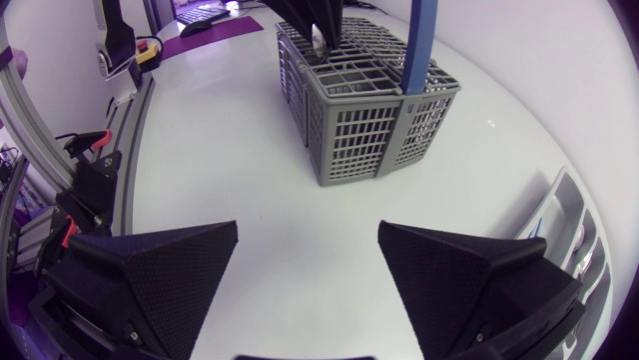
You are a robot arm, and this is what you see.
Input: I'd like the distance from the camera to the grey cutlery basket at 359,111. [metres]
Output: About 0.171 metres.
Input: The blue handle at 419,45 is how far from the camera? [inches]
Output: Looks like 5.2 inches.
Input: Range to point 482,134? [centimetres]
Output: 31.6 centimetres.
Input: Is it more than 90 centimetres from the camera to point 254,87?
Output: no
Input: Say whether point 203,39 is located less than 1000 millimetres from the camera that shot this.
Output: yes
